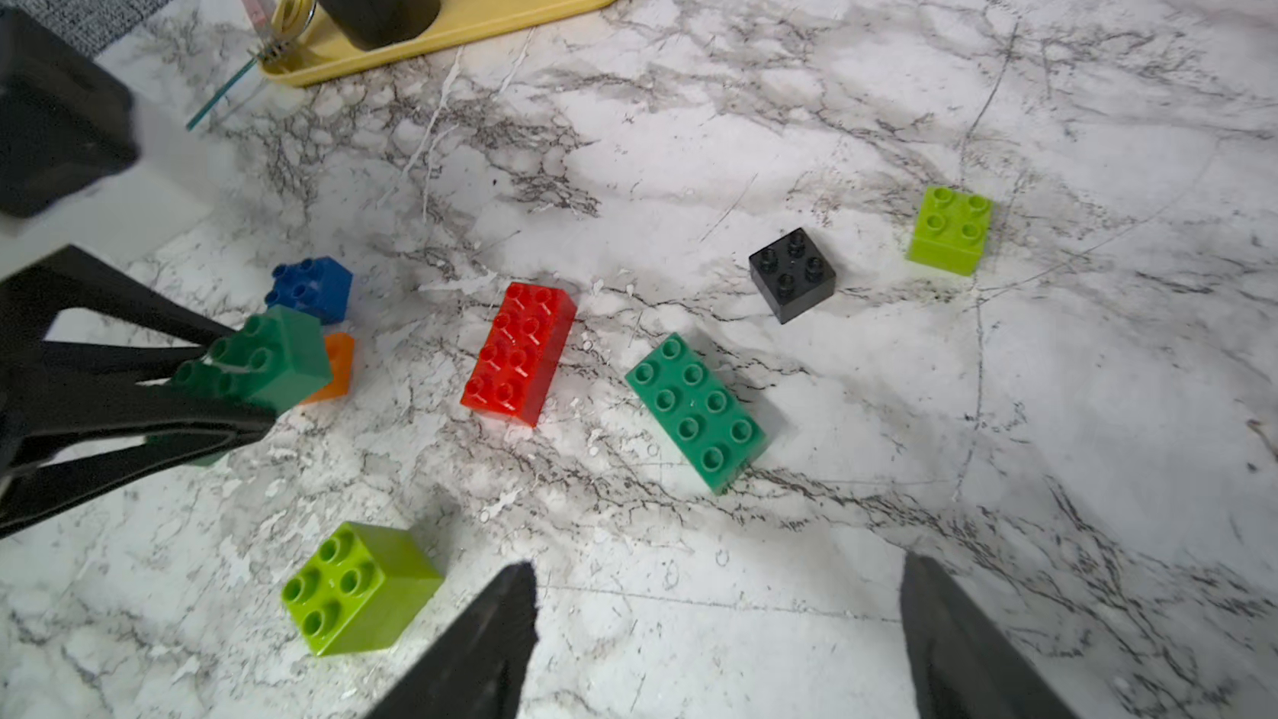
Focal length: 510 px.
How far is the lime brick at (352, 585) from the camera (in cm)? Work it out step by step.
True size ≈ 4.8 cm
Edge pixels: (316, 552), (402, 631)
Size in pixels = √((402 - 316)² + (631 - 552)²) = 117 px
Distance from the camera = focal length · true size / size in pixels = 510 · 4.8 / 117 = 20.9 cm
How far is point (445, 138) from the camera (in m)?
0.361
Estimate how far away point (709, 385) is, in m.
0.232
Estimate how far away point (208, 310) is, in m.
0.321
